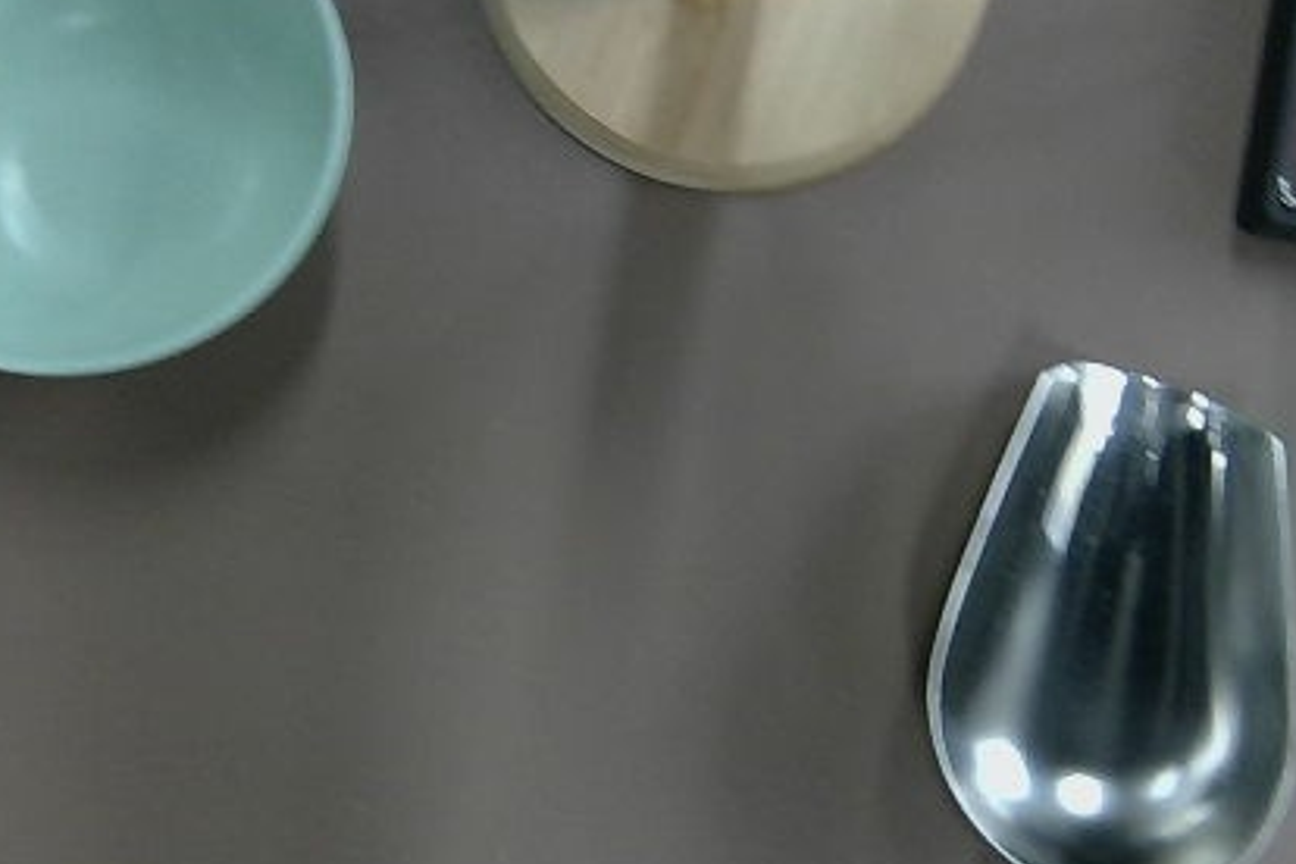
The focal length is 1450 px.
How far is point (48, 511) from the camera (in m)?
0.40
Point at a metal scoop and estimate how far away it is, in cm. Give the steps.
Location: (1116, 662)
Edges: (946, 774), (1291, 774)
Size in the image = 1291 − 946 = 345 px
Real size ≈ 9.0 cm
Distance = focal length × real size / size in the image = 1450 × 9.0 / 345 = 37.8 cm
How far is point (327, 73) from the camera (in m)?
0.36
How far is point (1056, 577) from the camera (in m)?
0.39
